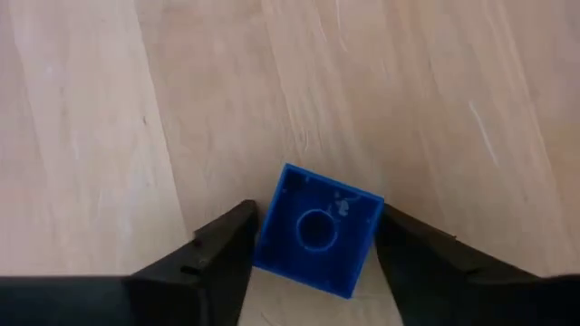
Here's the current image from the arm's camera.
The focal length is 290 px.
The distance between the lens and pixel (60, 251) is 0.10 metres.
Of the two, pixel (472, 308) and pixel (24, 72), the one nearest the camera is pixel (472, 308).
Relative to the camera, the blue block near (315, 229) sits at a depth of 0.09 metres.
